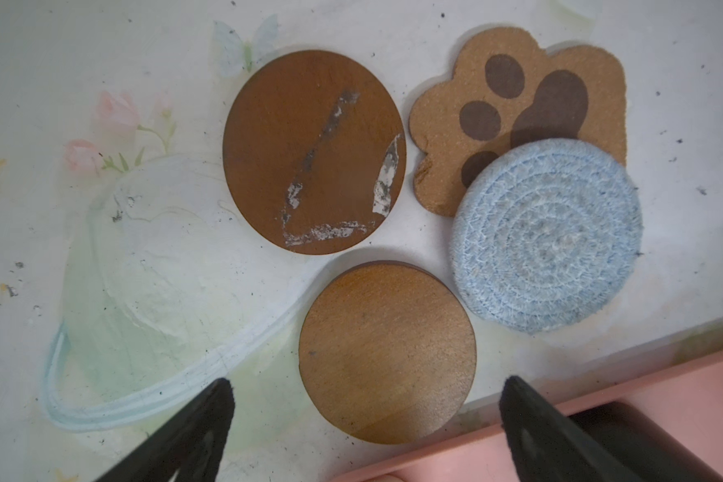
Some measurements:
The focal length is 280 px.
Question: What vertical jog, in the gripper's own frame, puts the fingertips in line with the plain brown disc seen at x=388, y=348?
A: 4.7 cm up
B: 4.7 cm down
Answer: B

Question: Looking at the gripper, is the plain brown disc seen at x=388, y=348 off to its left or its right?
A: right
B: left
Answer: A

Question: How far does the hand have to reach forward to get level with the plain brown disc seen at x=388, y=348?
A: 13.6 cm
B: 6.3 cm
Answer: B

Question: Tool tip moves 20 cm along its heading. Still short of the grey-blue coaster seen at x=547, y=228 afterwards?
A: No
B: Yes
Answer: A

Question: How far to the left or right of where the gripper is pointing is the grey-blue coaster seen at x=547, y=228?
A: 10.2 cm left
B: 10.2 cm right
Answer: B

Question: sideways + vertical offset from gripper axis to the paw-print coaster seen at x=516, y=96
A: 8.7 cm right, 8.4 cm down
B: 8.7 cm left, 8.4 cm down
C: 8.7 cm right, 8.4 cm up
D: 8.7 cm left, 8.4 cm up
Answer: C

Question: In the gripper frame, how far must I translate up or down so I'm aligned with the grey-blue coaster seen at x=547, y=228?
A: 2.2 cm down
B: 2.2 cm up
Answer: B

